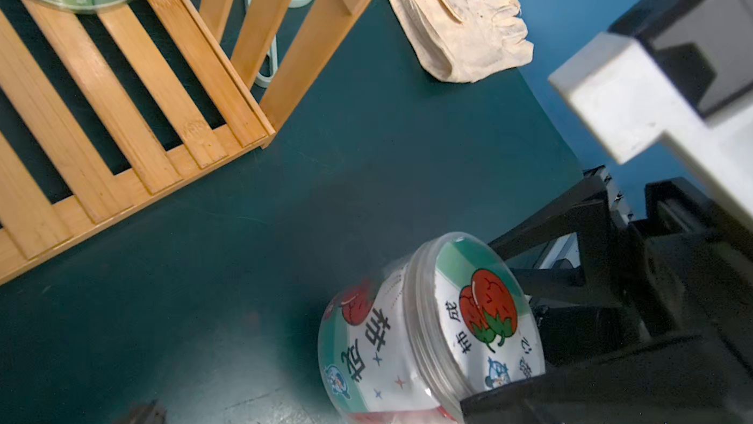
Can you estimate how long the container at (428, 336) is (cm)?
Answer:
10.9 cm
